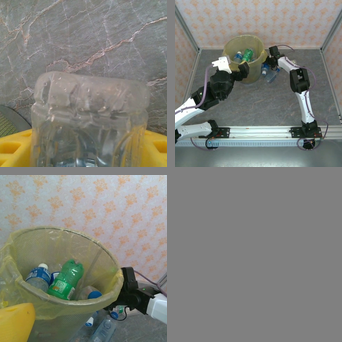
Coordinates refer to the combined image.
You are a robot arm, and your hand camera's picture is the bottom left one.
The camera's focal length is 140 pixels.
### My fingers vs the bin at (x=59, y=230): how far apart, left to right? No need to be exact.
12 centimetres left

